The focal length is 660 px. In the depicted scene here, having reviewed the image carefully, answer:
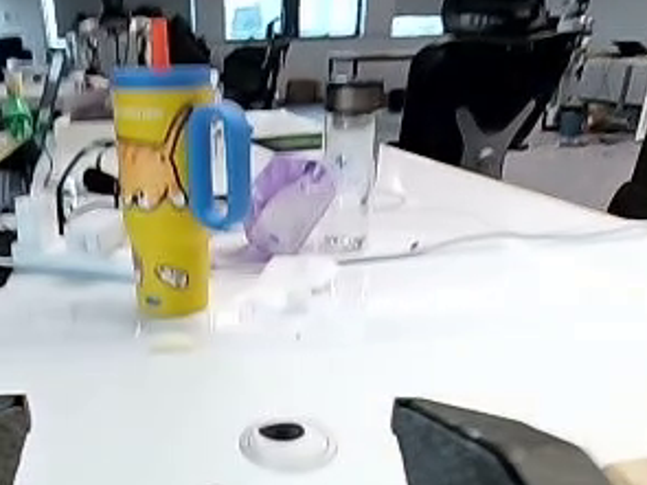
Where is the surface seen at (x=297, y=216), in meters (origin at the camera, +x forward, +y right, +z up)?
(0.742, -0.029, 0.027)

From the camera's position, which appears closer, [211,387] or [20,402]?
[20,402]

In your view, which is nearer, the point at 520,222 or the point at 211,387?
the point at 211,387

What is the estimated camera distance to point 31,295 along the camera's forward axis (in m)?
0.63

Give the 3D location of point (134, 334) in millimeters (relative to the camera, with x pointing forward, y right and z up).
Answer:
(549, -160, -77)

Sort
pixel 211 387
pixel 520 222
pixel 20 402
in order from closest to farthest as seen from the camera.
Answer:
pixel 20 402
pixel 211 387
pixel 520 222

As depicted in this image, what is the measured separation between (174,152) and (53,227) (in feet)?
0.81

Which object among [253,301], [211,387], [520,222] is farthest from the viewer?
[520,222]

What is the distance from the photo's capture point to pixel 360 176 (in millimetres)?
784

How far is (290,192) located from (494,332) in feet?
0.88

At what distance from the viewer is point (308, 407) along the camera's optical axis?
1.463 feet

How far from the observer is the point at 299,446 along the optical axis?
0.39 metres

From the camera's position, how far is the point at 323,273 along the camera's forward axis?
0.68 meters

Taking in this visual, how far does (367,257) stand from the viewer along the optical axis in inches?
30.38

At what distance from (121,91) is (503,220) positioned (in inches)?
22.15

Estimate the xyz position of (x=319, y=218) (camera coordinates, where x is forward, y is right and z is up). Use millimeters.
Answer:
(747, -6, 25)

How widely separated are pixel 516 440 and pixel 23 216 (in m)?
0.71

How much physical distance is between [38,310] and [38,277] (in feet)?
0.34

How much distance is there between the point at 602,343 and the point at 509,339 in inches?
2.63

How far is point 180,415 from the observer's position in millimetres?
422

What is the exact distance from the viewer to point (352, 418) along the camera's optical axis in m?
0.43

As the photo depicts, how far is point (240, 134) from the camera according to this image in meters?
0.53
